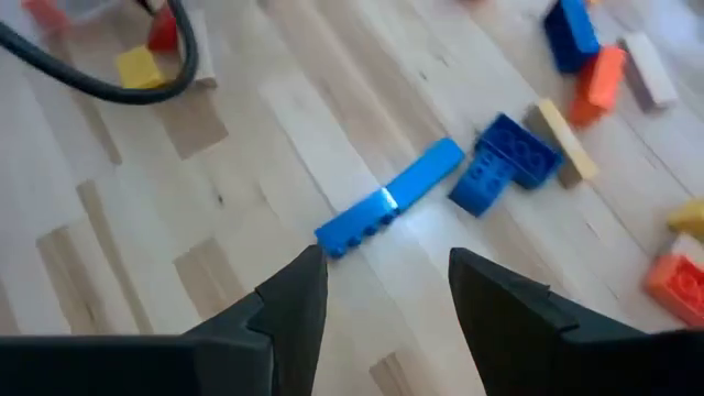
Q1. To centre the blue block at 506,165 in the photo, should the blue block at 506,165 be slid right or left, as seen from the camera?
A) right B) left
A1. B

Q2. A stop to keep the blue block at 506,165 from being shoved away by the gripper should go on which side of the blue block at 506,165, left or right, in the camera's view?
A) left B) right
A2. B

